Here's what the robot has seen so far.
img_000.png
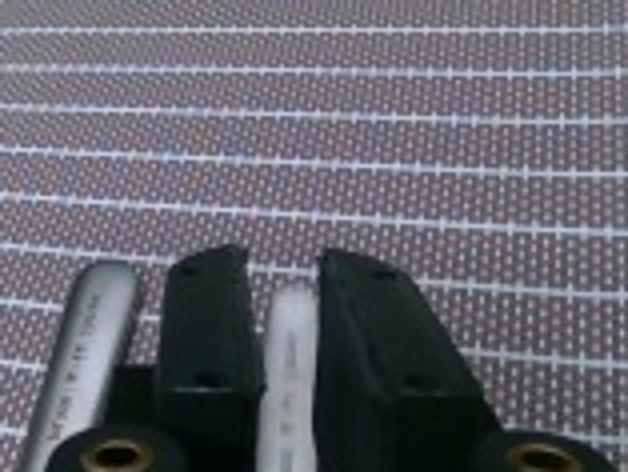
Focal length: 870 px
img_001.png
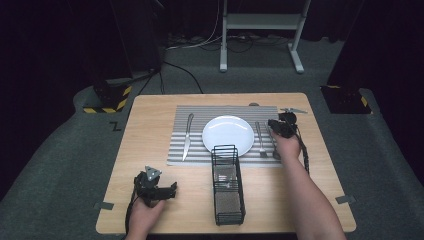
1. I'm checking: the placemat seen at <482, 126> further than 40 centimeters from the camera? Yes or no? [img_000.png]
No.
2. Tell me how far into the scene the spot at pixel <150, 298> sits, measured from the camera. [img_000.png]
16.0 centimeters.
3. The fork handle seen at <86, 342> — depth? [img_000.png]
15.2 centimeters.
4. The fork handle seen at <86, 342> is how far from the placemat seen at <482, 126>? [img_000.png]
8.7 centimeters.
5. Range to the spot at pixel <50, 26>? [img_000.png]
21.1 centimeters.
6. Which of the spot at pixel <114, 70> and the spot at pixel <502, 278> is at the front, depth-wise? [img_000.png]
The spot at pixel <502, 278>.
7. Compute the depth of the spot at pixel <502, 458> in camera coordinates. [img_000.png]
7.2 centimeters.
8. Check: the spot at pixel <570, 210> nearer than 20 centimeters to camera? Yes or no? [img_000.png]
Yes.
